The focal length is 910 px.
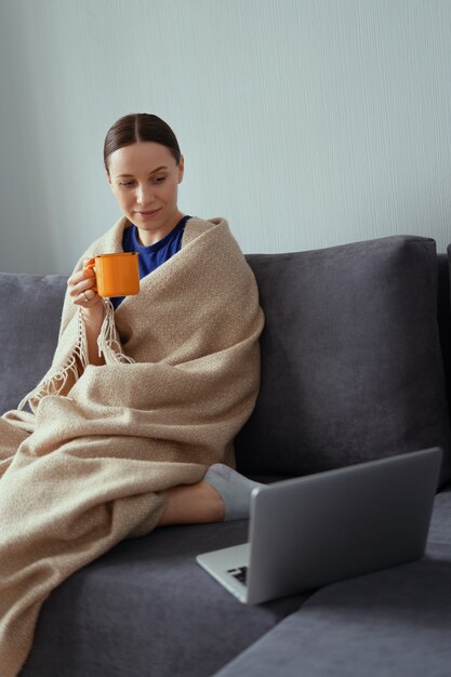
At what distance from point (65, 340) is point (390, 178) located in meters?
0.83

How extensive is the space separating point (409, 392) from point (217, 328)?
42 cm

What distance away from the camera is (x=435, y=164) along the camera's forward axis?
80.3 inches

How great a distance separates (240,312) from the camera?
189 cm

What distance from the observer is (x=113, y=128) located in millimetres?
1937

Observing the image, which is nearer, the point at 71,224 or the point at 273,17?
the point at 273,17

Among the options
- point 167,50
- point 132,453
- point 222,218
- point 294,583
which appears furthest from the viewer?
point 167,50

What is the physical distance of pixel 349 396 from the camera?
1.77m

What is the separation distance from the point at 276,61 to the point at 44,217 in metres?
0.94

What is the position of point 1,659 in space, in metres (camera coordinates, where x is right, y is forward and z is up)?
(-0.35, 1.41, -0.49)

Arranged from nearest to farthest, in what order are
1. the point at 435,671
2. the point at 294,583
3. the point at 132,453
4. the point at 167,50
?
the point at 435,671 < the point at 294,583 < the point at 132,453 < the point at 167,50

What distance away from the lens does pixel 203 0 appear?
2.33 metres

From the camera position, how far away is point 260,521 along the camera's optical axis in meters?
1.14

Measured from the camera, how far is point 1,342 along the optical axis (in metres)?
2.24

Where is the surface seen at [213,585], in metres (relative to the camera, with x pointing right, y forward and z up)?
(-0.02, 1.30, -0.35)

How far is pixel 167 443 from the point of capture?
5.67ft

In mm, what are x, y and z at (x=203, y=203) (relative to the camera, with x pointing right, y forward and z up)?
(-58, 2428, 358)

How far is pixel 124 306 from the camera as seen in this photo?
1919mm

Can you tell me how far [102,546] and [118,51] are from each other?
155cm

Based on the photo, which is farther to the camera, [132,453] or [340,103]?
[340,103]

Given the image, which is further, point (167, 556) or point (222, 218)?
point (222, 218)

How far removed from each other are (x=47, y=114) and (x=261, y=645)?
2.01 metres

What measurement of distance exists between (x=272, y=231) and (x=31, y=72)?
97 cm
